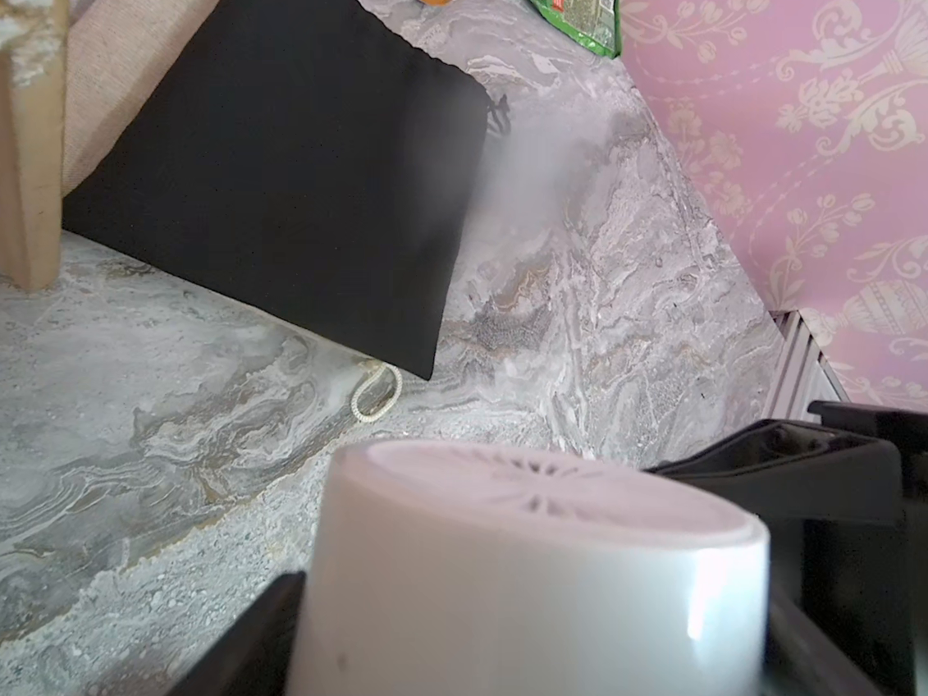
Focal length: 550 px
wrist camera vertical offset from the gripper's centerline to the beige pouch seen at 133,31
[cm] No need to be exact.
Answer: 6 up
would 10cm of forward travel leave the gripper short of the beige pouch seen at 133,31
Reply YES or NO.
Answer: YES
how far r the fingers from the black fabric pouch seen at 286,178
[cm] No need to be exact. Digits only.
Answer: 31
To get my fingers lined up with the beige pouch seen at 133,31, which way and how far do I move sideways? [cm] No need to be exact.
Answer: 23 left
